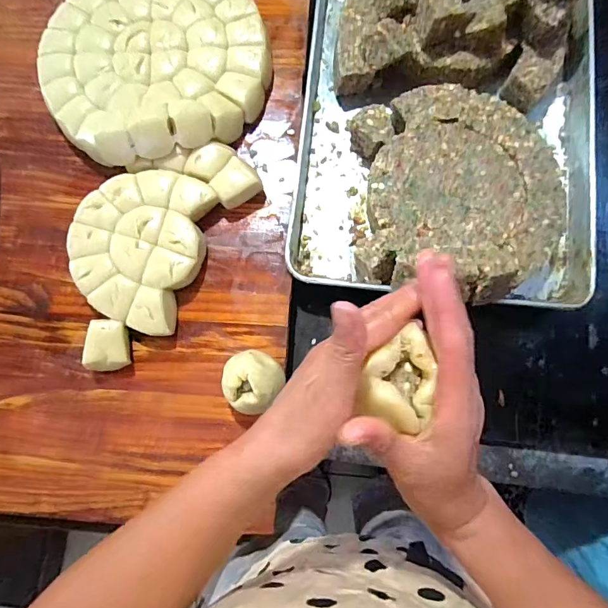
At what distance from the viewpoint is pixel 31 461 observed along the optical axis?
1.795 feet

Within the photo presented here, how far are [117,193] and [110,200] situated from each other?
0.038 feet

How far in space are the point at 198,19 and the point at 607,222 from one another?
0.648 metres

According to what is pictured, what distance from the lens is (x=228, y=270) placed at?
0.582m

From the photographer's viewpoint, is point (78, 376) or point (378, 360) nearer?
point (378, 360)

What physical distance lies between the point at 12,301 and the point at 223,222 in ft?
1.016

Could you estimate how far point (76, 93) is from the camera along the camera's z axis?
22.87 inches

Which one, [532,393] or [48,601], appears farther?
[532,393]

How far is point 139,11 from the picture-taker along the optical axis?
1.961 ft

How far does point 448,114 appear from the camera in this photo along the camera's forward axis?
1.925 ft

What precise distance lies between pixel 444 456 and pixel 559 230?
17.17 inches

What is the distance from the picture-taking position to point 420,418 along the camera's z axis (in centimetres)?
26.9

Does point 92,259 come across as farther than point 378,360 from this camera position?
Yes

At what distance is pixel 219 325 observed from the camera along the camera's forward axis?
570 mm

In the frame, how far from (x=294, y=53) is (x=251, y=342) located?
43.0 cm

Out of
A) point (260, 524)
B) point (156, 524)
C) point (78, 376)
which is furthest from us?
point (78, 376)

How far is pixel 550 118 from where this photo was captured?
64.4 centimetres

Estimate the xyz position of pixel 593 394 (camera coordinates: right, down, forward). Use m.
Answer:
(0.386, 0.121, 0.590)

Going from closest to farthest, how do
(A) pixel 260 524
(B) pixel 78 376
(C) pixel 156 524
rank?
(C) pixel 156 524 < (A) pixel 260 524 < (B) pixel 78 376

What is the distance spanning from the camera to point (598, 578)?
697 millimetres

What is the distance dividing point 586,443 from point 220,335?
50.4cm

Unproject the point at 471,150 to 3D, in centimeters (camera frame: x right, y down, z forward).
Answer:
(22.6, -20.8, 58.4)

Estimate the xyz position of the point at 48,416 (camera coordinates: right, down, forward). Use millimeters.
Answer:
(-330, 145, 553)
